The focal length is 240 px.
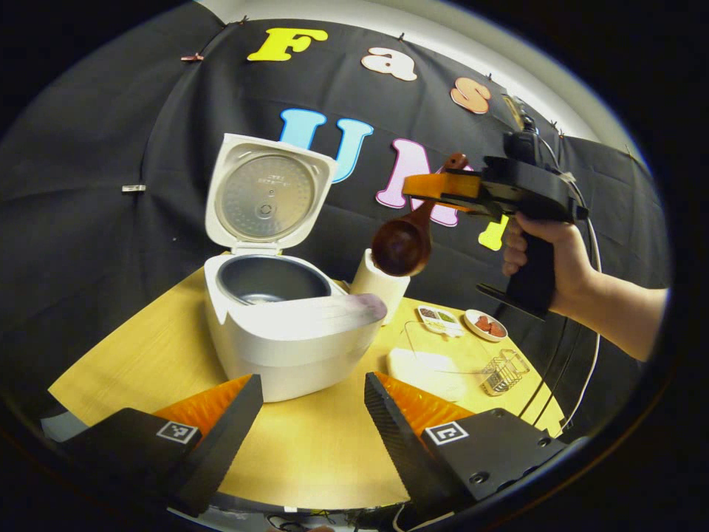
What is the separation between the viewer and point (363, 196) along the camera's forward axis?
794mm

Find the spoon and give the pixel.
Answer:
(402, 244)

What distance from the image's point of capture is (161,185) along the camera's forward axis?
59.5 centimetres

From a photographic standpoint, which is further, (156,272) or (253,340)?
(156,272)

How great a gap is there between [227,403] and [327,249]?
763 mm

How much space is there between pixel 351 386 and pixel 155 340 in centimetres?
37.1

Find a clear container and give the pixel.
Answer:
(433,361)

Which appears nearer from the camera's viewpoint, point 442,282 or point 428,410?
point 428,410

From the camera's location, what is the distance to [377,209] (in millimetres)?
815

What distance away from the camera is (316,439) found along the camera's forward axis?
0.249 meters

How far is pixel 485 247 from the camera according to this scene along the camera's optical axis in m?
0.926

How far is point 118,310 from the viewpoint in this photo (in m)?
0.544

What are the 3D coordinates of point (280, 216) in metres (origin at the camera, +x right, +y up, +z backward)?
(-0.149, 0.115, -0.456)

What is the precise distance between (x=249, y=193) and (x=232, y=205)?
0.039 m

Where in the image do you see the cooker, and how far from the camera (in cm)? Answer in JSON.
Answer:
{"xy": [280, 326], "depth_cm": 22.5}

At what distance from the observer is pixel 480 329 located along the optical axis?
738 millimetres

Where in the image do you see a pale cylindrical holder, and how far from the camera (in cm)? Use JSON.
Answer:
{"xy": [380, 285], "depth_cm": 58.5}

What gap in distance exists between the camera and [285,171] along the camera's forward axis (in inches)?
15.53

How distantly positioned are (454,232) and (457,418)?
904 mm

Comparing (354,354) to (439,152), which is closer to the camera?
(354,354)

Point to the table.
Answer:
[311, 458]

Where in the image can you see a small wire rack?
(502, 373)

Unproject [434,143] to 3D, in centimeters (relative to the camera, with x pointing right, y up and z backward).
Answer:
(32.8, 52.1, -75.6)
